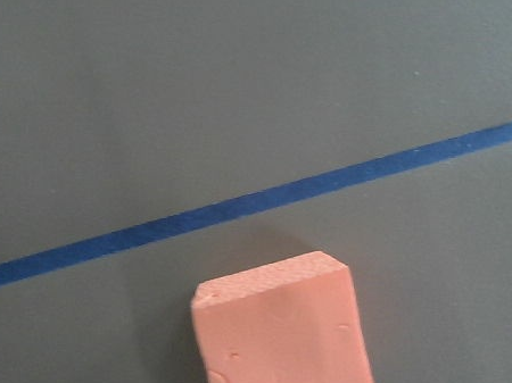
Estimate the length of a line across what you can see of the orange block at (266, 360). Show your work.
True size ≈ 5.6 cm
Edge pixels: (207, 374), (362, 338)
Apparent size = √((362 - 207)² + (374 - 338)²) = 159 px
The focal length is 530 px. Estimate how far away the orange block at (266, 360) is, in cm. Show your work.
Depth = focal length × true size / apparent size = 530 × 5.6 / 159 = 18.7 cm
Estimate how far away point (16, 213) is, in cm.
23.8
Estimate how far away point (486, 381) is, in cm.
25.0
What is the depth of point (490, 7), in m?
0.264
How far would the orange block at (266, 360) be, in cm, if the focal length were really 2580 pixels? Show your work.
Depth = focal length × true size / apparent size = 2580 × 5.6 / 159 = 90.9 cm
